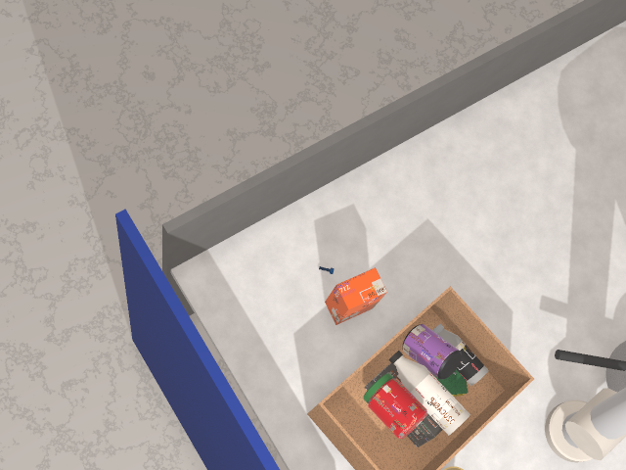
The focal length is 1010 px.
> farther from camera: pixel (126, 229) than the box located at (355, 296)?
no
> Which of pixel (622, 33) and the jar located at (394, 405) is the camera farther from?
Pixel (622, 33) lies farther out.
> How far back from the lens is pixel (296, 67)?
The depth is 3.13 m.
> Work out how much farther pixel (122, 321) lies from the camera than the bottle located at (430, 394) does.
The gap is 0.75 m.
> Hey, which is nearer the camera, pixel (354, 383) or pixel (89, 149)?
Pixel (354, 383) is closer to the camera.
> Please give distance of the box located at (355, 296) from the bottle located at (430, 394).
roughly 0.25 m
